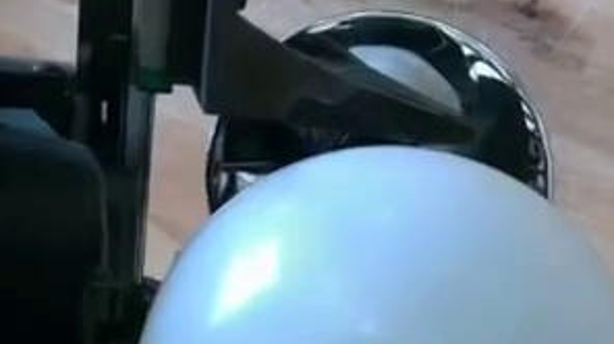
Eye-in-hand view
Tell me the distance from the camera to the spot at (183, 336). [inches] Leave out the unit.
2.9
How far off is the spot at (100, 117) from whoever took this picture (inches)? Leave out the unit.
5.6
What depth does the camera see the spot at (308, 119) at (inches)? Leave out the unit.
6.0
In this picture, how far from the camera is the spot at (235, 260) (inches)? Leave out the unit.
2.9
The spot at (465, 328) is how far from the camera (inches)? Leave out the unit.
2.7
